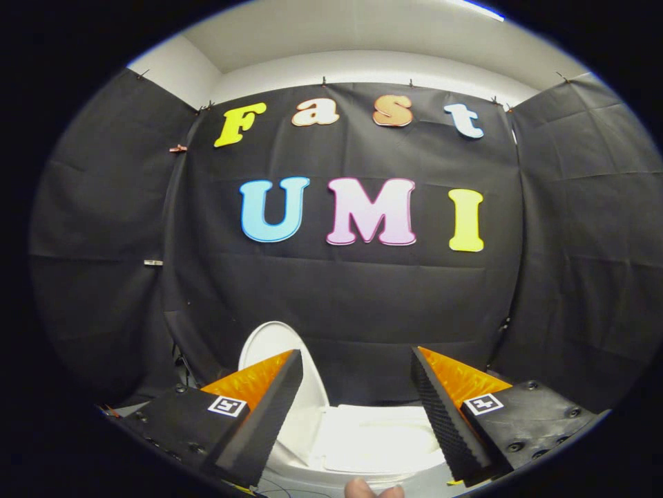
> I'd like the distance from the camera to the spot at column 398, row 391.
88.3 cm
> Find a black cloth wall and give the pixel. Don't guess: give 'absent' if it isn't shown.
column 353, row 291
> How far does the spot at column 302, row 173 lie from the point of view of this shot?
92.2 cm
